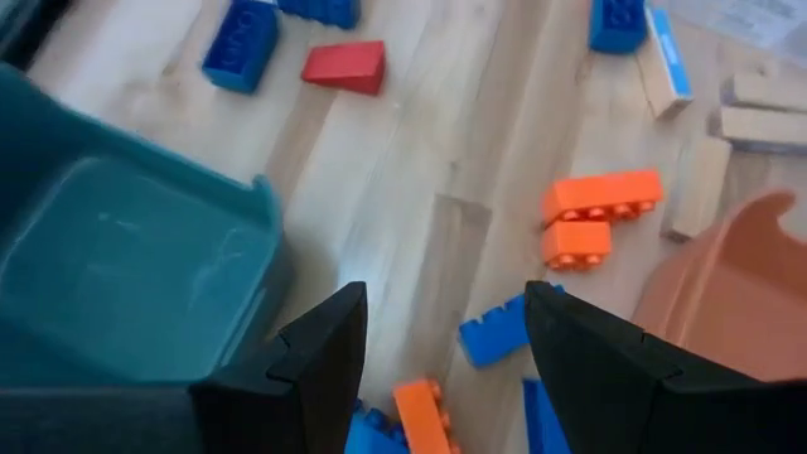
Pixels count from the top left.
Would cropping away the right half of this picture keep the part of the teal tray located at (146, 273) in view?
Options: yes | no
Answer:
yes
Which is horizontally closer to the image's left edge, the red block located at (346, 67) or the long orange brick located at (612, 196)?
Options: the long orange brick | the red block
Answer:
the red block
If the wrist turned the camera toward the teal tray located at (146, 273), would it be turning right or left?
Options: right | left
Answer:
left
